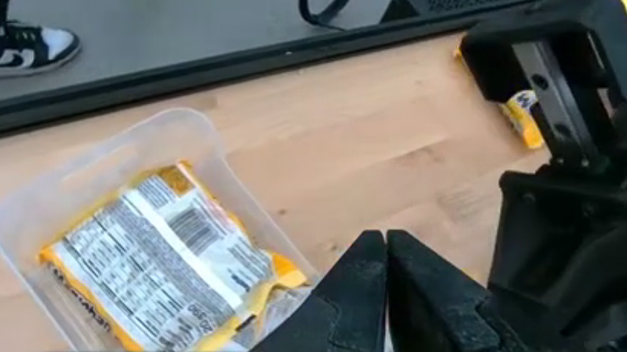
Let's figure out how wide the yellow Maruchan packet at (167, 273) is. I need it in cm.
10.8 centimetres
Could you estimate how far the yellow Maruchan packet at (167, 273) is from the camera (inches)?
12.7 inches
